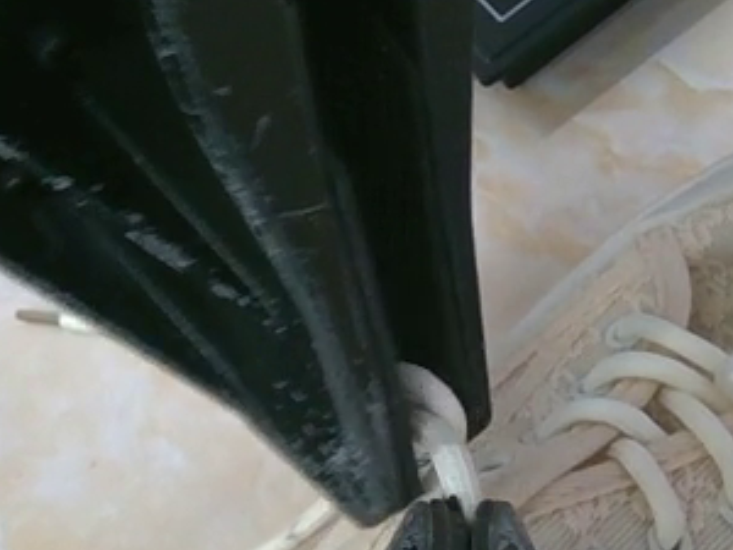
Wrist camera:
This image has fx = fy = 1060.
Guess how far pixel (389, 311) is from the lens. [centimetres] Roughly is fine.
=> 17cm
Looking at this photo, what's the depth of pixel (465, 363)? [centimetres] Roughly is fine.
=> 17cm
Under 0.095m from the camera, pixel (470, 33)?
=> no
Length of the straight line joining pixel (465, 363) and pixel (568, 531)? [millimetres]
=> 38mm
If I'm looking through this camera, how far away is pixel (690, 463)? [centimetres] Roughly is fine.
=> 18cm
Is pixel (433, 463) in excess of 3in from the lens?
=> yes
